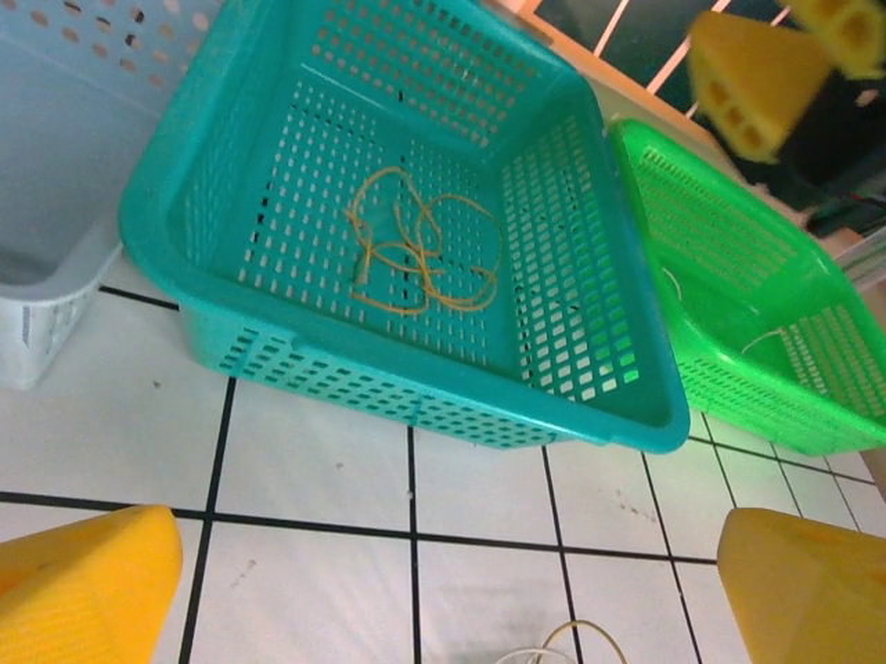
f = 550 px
What distance is the teal basket at (302, 97) from the robot's fingertips?
A) 85.2 centimetres
B) 38.8 centimetres
C) 57.5 centimetres
B

